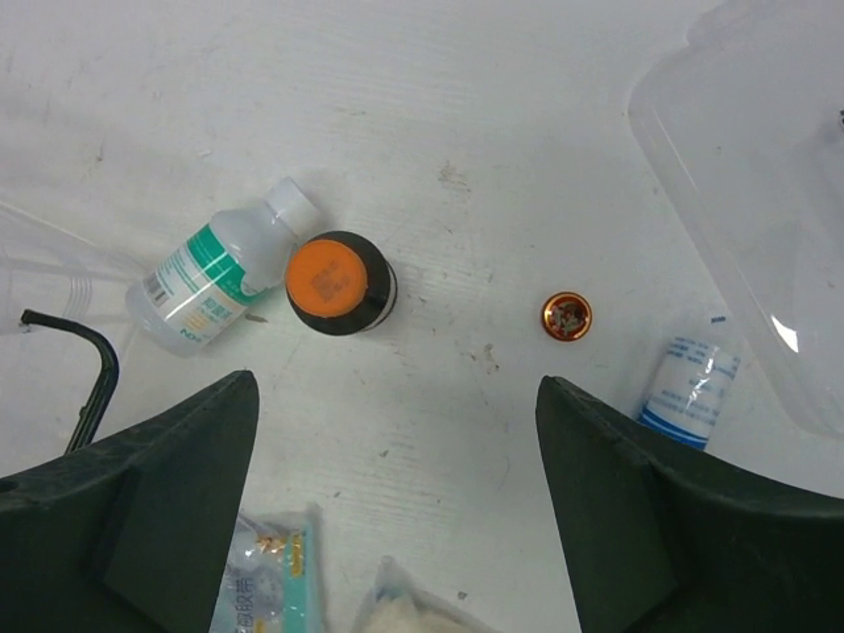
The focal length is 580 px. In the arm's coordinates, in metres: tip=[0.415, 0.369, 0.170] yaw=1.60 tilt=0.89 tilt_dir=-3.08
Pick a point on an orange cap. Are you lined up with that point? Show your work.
Orange cap: pixel (326, 273)
Spot straight below the gripper: (411, 355)
Error right in the image ≈ -0.028 m
Error up in the image ≈ 0.035 m
Image right, in the arm's axes = (cos(yaw), sin(yaw)) = (cos(1.60), sin(1.60)) = (-0.029, 1.000)
Image up, in the arm's axes = (-sin(yaw), cos(yaw)) = (-1.000, -0.029)
Move = error right × image right + error up × image up = -0.028 × (-0.029, 1.000) + 0.035 × (-1.000, -0.029) = (-0.034, -0.029) m
Goal = tip + move = (0.415, 0.369) + (-0.034, -0.029) = (0.381, 0.340) m
Length of the move = √((-0.034)² + (-0.029)²) = 0.045 m
Lined up (within 0.02 m)? 0.045 ≥ 0.02, so no
